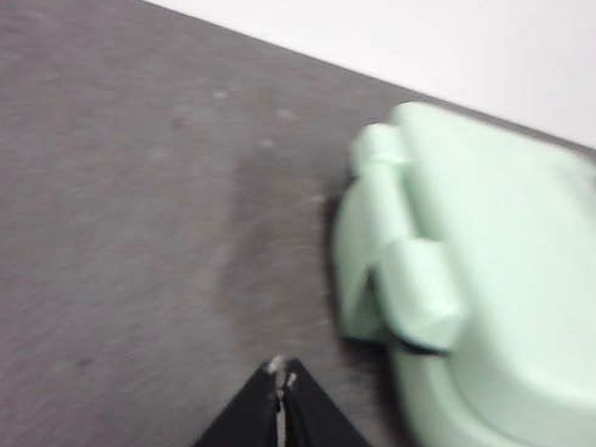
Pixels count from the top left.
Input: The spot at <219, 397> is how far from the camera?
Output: About 0.252 meters
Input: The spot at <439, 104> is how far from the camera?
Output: About 0.714 meters
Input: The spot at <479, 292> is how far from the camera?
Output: About 0.234 meters
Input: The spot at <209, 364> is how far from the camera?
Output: About 0.266 meters
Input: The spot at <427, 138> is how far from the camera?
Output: About 0.348 meters
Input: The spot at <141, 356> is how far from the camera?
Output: About 0.255 meters
